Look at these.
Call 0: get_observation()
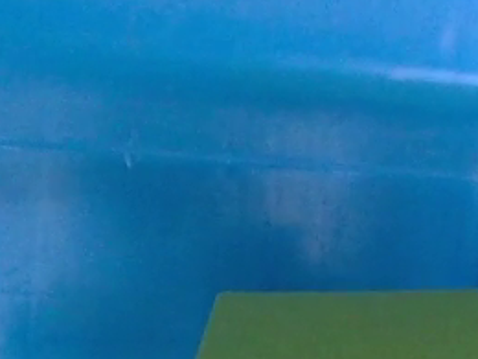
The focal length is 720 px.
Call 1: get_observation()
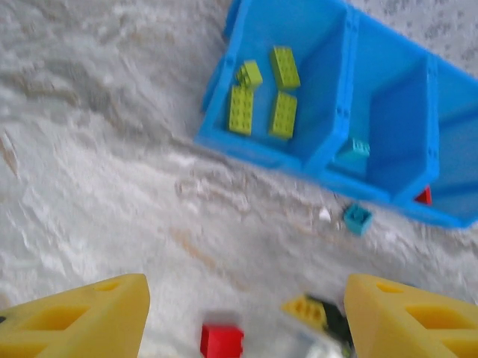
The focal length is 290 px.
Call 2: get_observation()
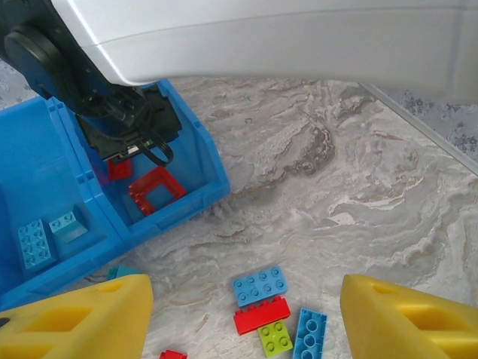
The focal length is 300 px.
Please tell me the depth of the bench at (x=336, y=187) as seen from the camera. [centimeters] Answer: 45.3 centimeters
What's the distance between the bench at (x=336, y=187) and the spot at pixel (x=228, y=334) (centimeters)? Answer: 25.8 centimeters
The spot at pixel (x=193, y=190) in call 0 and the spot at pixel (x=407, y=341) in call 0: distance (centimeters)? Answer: 6.1 centimeters
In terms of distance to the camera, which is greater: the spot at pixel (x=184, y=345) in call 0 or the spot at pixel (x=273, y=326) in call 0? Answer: the spot at pixel (x=184, y=345) in call 0
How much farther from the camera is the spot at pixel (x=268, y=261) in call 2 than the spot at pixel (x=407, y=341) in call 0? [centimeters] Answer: 32.1 centimeters
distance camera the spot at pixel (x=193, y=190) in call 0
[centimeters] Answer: 12.8 centimeters
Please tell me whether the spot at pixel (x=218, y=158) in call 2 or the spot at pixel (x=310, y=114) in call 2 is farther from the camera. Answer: the spot at pixel (x=310, y=114) in call 2
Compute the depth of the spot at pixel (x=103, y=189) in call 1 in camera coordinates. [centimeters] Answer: 33.8 centimeters
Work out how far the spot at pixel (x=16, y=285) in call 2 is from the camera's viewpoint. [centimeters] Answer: 36.5 centimeters
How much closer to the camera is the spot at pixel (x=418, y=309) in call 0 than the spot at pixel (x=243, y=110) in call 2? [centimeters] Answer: 46.2 centimeters
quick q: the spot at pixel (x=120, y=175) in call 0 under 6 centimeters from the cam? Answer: no
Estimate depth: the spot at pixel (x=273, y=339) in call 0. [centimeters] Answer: 7.8 centimeters
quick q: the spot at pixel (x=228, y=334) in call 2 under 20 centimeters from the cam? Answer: no
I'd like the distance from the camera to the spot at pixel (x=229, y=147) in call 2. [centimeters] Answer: 50.0 centimeters
